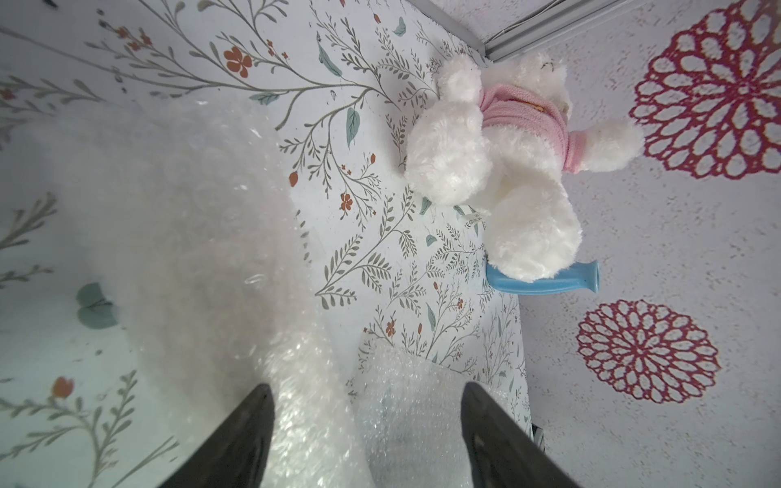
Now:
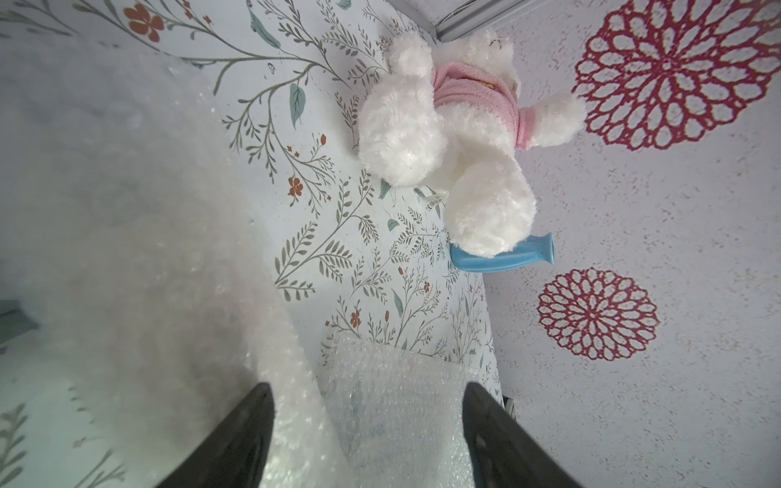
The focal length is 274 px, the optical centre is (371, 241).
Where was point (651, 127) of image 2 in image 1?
[721, 154]
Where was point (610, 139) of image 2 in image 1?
[672, 165]
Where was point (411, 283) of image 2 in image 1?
[445, 299]
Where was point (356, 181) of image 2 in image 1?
[400, 197]
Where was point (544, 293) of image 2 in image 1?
[585, 321]
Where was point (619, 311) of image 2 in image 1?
[672, 350]
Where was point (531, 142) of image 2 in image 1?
[580, 166]
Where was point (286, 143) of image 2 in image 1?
[341, 162]
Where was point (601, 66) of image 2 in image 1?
[665, 88]
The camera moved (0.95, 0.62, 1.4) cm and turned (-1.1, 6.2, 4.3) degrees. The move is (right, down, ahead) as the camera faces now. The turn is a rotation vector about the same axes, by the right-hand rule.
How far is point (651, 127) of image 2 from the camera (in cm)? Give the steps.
Same point in image 1: (721, 154)
Lens distortion: small
Corrected for the turn = (721, 154) rotated by (1.1, -6.2, -4.3) degrees = (648, 136)
Parallax in y = 136 - 127 = 9 px, too small to triangulate
Estimated depth: about 40.4 cm
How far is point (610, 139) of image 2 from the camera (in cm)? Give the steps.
Same point in image 1: (672, 165)
Lens distortion: small
Corrected for the turn = (672, 165) rotated by (1.1, -6.2, -4.3) degrees = (609, 148)
Parallax in y = 148 - 139 = 9 px, too small to triangulate
Estimated depth: about 43.4 cm
